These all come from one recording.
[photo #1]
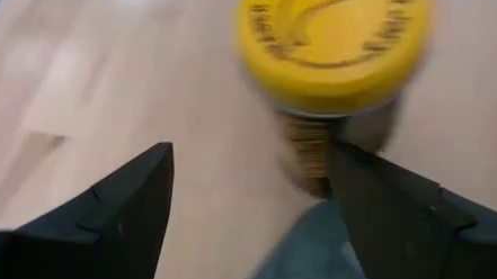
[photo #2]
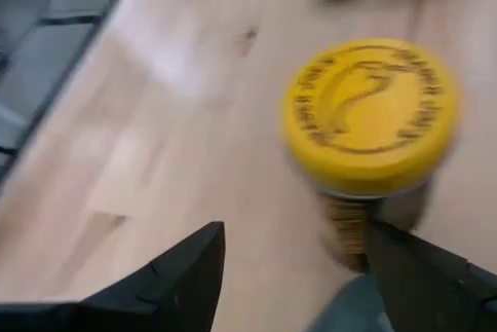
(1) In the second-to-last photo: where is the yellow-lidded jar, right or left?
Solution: Right
